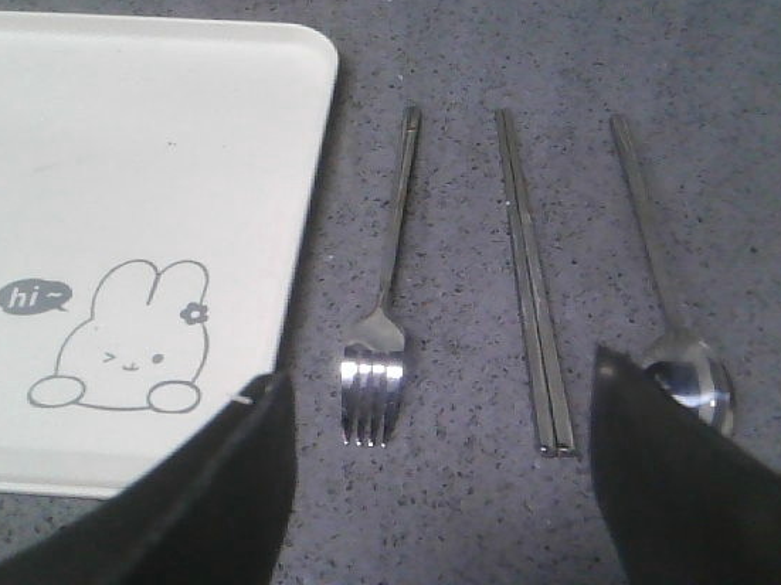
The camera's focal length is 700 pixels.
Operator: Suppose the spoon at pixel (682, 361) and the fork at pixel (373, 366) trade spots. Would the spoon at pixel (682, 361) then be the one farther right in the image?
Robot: no
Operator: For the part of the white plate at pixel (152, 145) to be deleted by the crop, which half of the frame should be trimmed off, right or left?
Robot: left
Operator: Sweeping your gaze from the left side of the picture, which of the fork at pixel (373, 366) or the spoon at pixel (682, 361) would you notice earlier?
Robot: the fork
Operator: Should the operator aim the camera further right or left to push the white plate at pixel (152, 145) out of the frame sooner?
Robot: right
